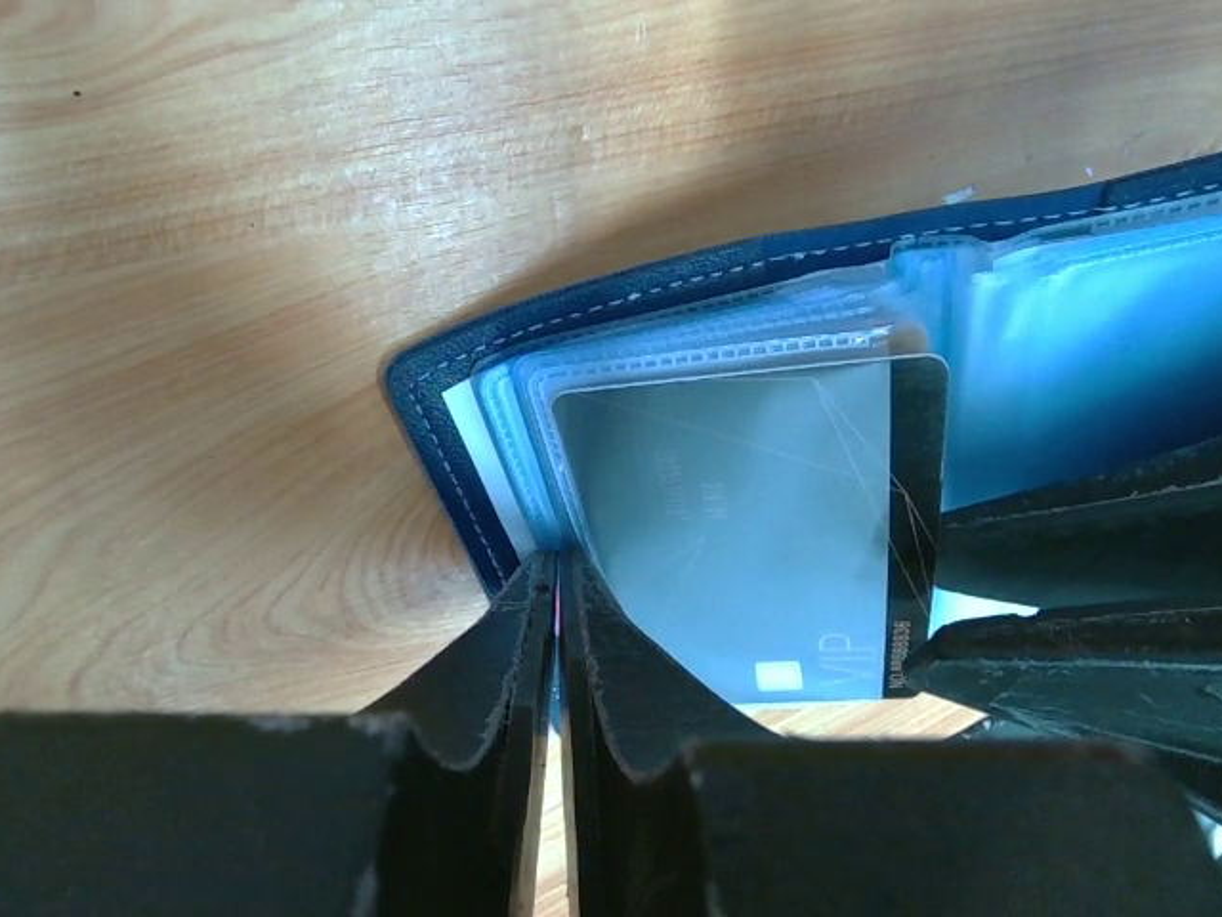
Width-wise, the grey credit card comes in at 54 mm.
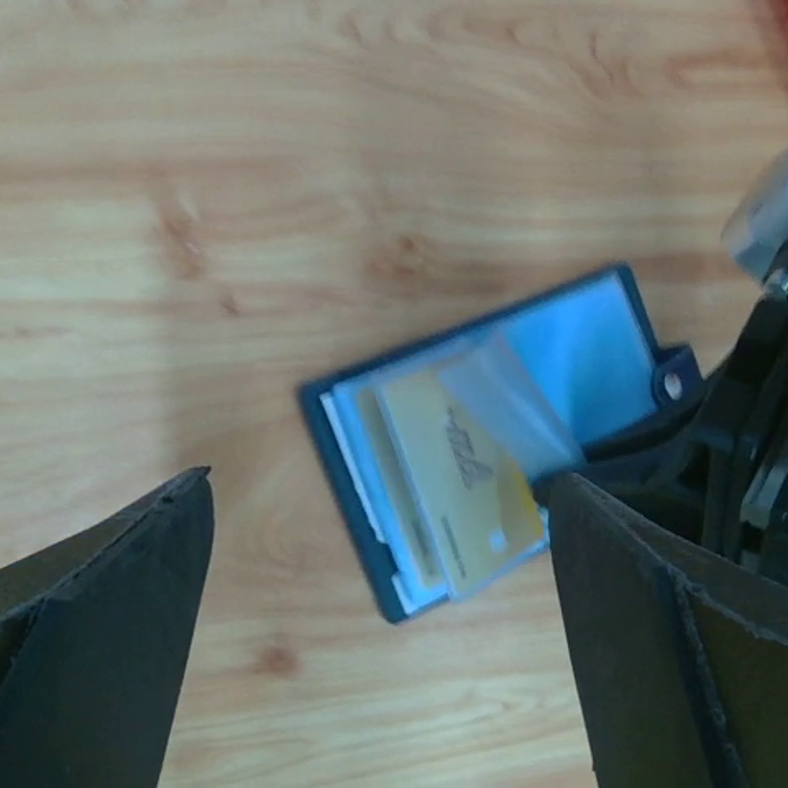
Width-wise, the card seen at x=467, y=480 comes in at 43 mm.
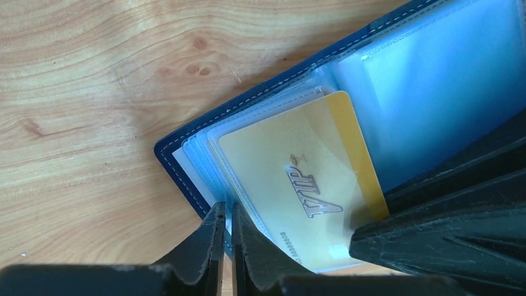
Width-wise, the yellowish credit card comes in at 55 mm.
